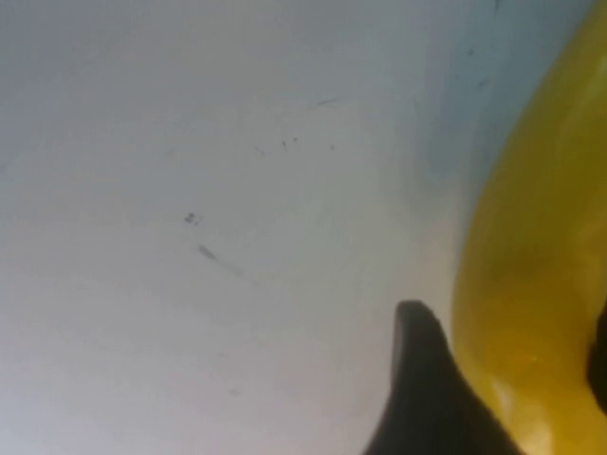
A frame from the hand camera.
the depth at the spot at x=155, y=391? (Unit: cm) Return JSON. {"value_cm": 16.5}
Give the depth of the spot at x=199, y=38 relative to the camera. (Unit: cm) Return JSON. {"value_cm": 15.6}
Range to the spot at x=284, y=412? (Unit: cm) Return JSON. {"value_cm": 16.7}
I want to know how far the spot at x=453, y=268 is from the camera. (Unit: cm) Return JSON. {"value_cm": 15.7}
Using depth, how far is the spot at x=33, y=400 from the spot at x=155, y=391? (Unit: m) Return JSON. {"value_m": 0.036}
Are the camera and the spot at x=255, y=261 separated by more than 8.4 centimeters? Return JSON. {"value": true}
